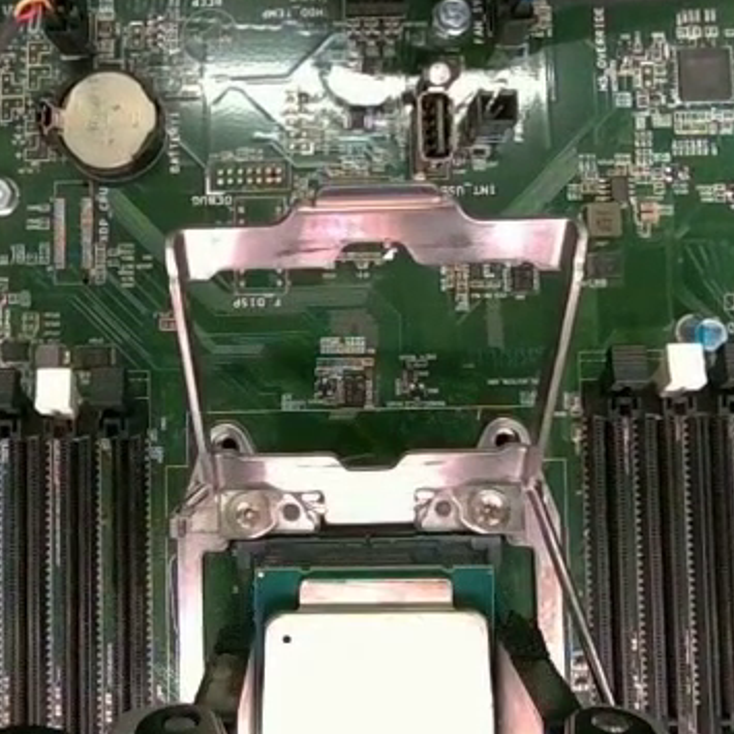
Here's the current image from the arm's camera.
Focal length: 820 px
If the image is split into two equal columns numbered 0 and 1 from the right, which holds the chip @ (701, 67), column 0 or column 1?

Column 0.

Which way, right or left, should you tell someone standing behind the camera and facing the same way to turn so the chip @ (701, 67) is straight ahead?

Right.

